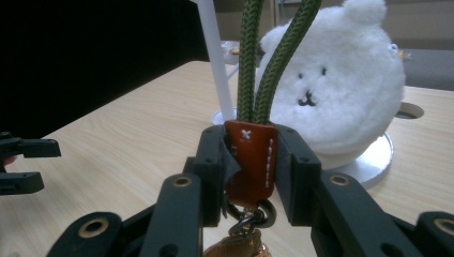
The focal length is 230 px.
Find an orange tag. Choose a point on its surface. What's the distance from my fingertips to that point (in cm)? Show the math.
Where the fingertips would meet: at (245, 142), depth: about 11.2 cm
Orange tag: at (253, 137), depth: about 8.8 cm
Ahead = object depth - fingertip depth = 8.8 - 11.2 = -2.4 cm
Right of the fingertips: about 0.1 cm
Down from the fingertips: about -0.3 cm
Total distance = sqrt(ahead^2 + right^2 + down^2) = sqrt((-2.4)^2 + 0.1^2 + (-0.3)^2) = 2.4 cm
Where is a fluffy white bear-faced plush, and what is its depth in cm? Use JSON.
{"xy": [339, 91], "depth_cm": 18.9}
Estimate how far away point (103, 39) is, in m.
0.922
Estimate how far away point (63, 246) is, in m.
0.050
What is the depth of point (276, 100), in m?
0.250
